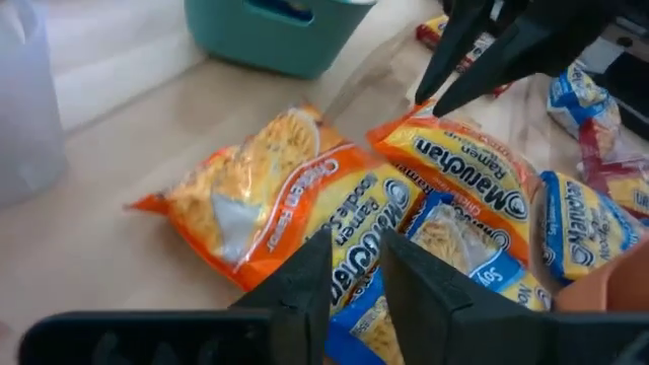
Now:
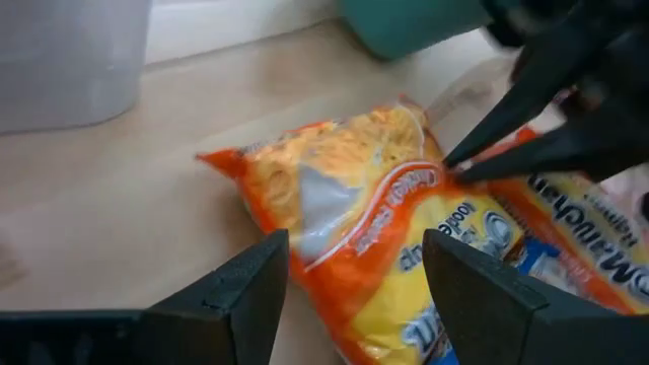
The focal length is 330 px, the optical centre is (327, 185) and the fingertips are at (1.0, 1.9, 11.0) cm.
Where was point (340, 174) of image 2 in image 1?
[243, 195]
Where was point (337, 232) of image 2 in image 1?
[250, 237]
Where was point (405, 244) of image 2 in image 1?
[306, 233]
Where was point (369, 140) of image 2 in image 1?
[267, 153]
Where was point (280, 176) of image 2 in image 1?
[197, 205]
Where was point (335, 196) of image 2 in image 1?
[243, 211]
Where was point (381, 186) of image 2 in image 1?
[281, 192]
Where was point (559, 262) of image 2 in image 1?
[454, 204]
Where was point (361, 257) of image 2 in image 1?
[273, 251]
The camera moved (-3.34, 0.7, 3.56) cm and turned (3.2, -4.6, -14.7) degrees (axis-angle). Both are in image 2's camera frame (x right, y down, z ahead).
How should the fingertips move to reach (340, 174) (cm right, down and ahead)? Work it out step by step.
Same point in image 1: (243, 195)
Lens distortion: small
Corrected for the turn = (243, 195) rotated by (-3.2, 4.6, 14.7) degrees = (268, 195)
Parallax in x = 268 − 340 = -72 px
Pixels from centre = 268 − 327 = -59 px
Depth = (focal length × move right − pixels from centre × move ahead) ÷ parallax = (330 × (-3.34) − (-59) × 3.56) ÷ (-72) = (-1102.2 − (-210.04)) ÷ (-72) = -892.16 ÷ (-72) = 12.4 cm
Right of the camera = (x − centre x) × depth ÷ focal length = (340 − 327) × 12.4 ÷ 330 = 0.5 cm
Down from the camera = (y − centre y) × depth ÷ focal length = (174 − 185) × 12.4 ÷ 330 = -0.4 cm
Offset = (right, down, depth) − fingertips = (0.5, -0.4, 12.4) − (1.0, 1.9, 11.0) = (-0.5, -2.3, 1.4) cm
Is that point where the fingertips would close? no
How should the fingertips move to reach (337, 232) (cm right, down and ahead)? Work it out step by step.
Same point in image 1: (250, 237)
Lens distortion: small
Corrected for the turn = (250, 237) rotated by (-3.2, 4.6, 14.7) degrees = (264, 237)
Parallax in x = 264 − 337 = -73 px
Pixels from centre = 264 − 327 = -63 px
Depth = (focal length × move right − pixels from centre × move ahead) ÷ parallax = (330 × (-3.34) − (-63) × 3.56) ÷ (-73) = (-1102.2 − (-224.28)) ÷ (-73) = -877.92 ÷ (-73) = 12.0 cm
Right of the camera = (x − centre x) × depth ÷ focal length = (337 − 327) × 12.0 ÷ 330 = 0.4 cm
Down from the camera = (y − centre y) × depth ÷ focal length = (232 − 185) × 12.0 ÷ 330 = 1.7 cm
Offset = (right, down, depth) − fingertips = (0.4, 1.7, 12.0) − (1.0, 1.9, 11.0) = (-0.6, -0.2, 1.0) cm
Is that point where the fingertips would close? maybe
